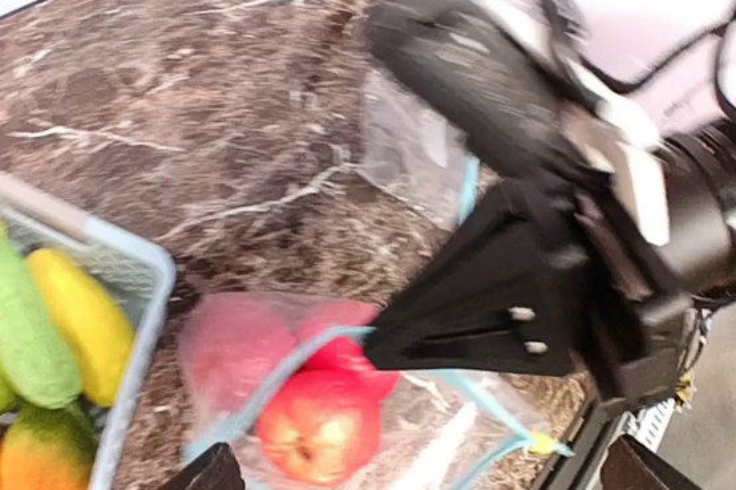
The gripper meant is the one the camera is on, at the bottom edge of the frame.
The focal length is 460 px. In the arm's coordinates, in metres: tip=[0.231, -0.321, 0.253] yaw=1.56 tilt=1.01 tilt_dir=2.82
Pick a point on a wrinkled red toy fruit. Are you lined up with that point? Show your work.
Wrinkled red toy fruit: pixel (316, 432)
Going straight down, the gripper lands at: (298, 464)
Offset right in the picture ≈ 0.006 m
Offset up in the picture ≈ 0.017 m
Picture right, in the arm's axes = (cos(yaw), sin(yaw)) = (cos(1.56), sin(1.56)) = (0.011, 1.000)
Picture up, in the arm's axes = (-sin(yaw), cos(yaw)) = (-1.000, 0.011)
Move = offset right × picture right + offset up × picture up = 0.006 × (0.011, 1.000) + 0.017 × (-1.000, 0.011) = (-0.017, 0.006) m
New position = tip + move = (0.231, -0.321) + (-0.017, 0.006) = (0.214, -0.315) m
Distance to move = √((-0.017)² + 0.006²) = 0.018 m
Lined up (within 0.02 m)? 0.018 < 0.02, so yes
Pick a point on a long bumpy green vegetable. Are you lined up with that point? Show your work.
Long bumpy green vegetable: pixel (40, 369)
Going straight down, the gripper lands at: (298, 464)
Offset right in the picture ≈ -0.143 m
Offset up in the picture ≈ 0.024 m
Picture right, in the arm's axes = (cos(yaw), sin(yaw)) = (cos(1.56), sin(1.56)) = (0.011, 1.000)
Picture up, in the arm's axes = (-sin(yaw), cos(yaw)) = (-1.000, 0.011)
Move = offset right × picture right + offset up × picture up = -0.143 × (0.011, 1.000) + 0.024 × (-1.000, 0.011) = (-0.026, -0.143) m
New position = tip + move = (0.231, -0.321) + (-0.026, -0.143) = (0.205, -0.464) m
Distance to move = √((-0.026)² + (-0.143)²) = 0.145 m
Lined up (within 0.02 m)? 0.145 ≥ 0.02, so no
